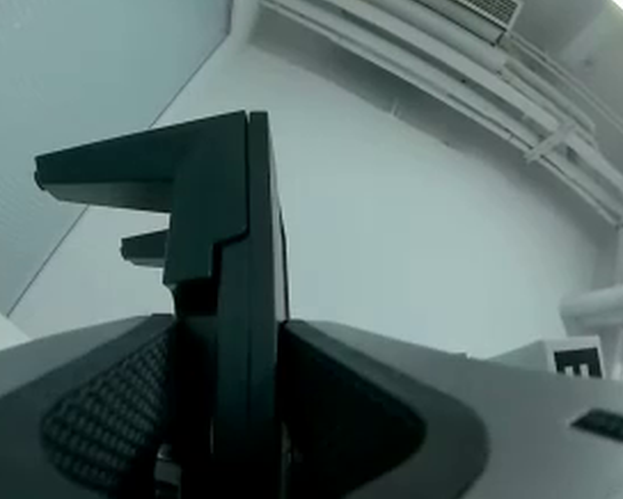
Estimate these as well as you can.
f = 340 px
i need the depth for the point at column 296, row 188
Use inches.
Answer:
68.9
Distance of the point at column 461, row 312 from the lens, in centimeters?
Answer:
197.2
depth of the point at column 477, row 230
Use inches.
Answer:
86.0
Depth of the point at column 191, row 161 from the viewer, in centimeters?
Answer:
10.6
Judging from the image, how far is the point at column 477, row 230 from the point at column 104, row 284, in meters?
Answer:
2.093
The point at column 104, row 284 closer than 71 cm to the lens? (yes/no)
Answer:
no
